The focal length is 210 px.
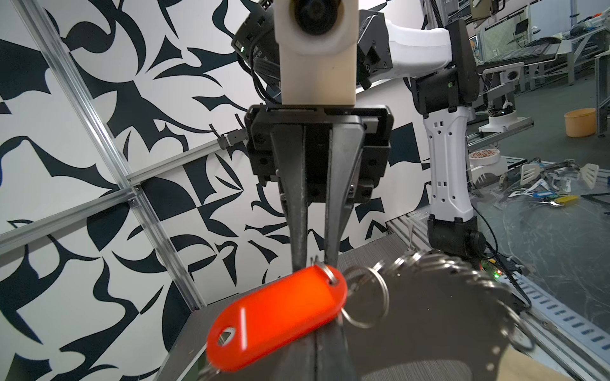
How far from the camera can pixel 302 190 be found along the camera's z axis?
0.365 ft

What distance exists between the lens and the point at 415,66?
324mm

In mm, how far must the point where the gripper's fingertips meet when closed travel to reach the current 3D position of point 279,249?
687

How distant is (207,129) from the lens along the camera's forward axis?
2.128ft

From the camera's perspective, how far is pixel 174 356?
0.560 m

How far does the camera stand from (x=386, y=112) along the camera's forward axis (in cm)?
15.0

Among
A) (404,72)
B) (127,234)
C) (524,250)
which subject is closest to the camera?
(404,72)

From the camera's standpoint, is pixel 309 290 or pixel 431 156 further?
pixel 431 156

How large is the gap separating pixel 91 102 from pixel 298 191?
0.823 m

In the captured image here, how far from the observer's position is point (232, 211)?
709 mm

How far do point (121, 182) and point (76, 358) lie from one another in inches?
15.75

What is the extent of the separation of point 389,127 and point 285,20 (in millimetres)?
92

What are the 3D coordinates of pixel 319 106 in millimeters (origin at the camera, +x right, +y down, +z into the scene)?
(5, -50, 153)

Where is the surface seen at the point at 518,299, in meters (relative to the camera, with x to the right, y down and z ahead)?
(0.361, 0.193, 0.373)

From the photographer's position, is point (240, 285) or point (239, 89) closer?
point (239, 89)

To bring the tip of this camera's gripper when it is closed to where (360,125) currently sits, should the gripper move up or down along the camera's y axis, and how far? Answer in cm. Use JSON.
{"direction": "up", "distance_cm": 8.4}

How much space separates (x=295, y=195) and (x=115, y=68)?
0.789m

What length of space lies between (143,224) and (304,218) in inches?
30.84

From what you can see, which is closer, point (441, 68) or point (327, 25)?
point (327, 25)

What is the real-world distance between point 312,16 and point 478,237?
460 mm

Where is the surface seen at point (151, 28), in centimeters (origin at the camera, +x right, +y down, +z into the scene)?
(-44.1, -39.3, 58.1)

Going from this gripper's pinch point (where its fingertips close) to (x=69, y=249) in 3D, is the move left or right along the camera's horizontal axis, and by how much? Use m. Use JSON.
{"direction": "left", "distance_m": 0.539}

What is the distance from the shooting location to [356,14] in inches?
3.96

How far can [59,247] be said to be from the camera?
45.6 cm

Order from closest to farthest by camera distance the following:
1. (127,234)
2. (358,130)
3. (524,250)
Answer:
(358,130)
(524,250)
(127,234)

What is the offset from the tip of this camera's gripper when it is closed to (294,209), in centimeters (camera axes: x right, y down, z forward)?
(-0.8, -3.8, 1.2)

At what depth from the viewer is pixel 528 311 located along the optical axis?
0.358m
